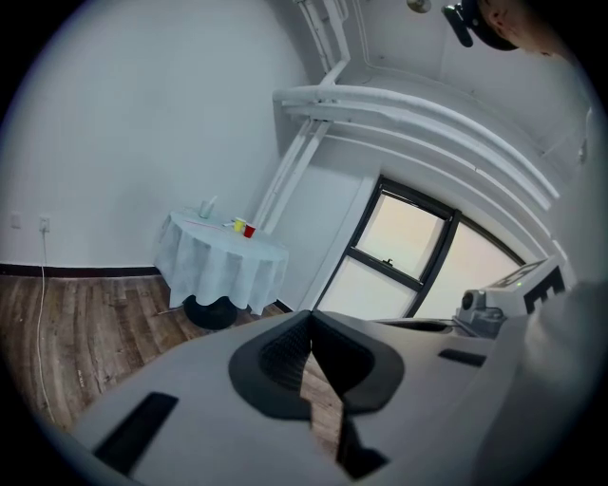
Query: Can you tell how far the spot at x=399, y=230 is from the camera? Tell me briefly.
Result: Maybe 1.37 m.
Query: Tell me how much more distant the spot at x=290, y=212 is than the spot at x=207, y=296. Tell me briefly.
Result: 0.92 m more distance.
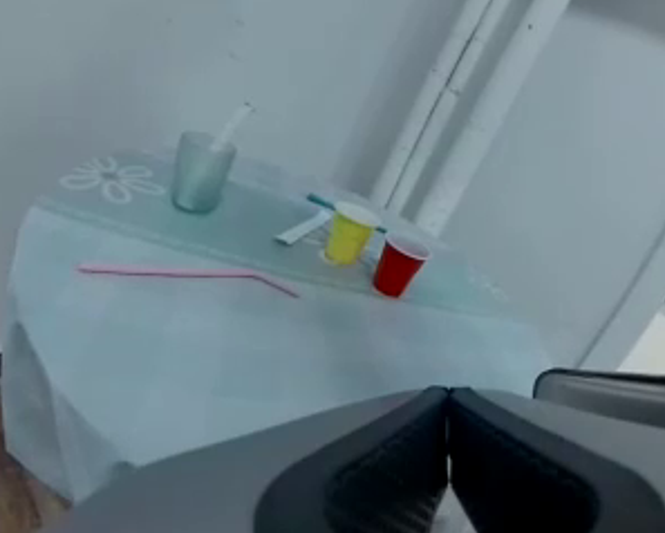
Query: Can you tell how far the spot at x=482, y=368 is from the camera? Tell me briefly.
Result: Maybe 0.40 m.
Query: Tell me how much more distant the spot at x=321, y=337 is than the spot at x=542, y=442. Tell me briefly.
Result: 0.30 m more distance.
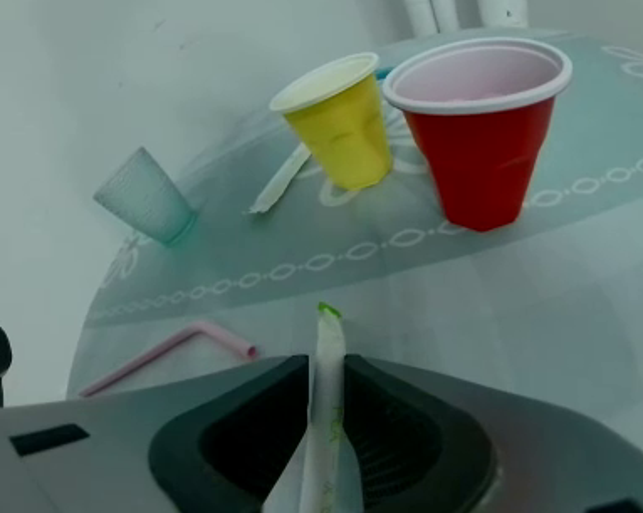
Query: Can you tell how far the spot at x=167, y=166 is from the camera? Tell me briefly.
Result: Maybe 0.57 m.
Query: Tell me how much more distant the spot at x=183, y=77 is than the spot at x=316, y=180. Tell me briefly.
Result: 0.27 m more distance.
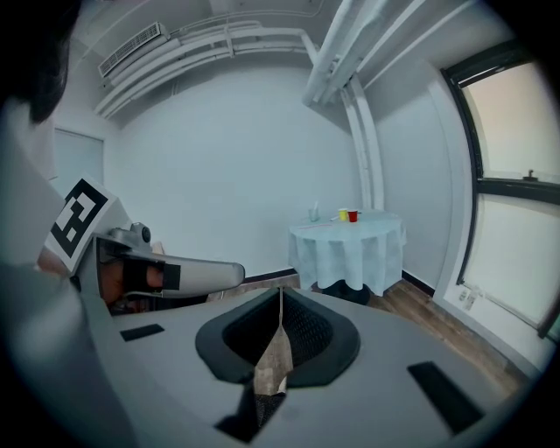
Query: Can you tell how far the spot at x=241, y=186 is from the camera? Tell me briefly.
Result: Maybe 1.35 m.
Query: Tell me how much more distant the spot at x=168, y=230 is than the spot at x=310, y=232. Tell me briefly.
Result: 0.56 m more distance.
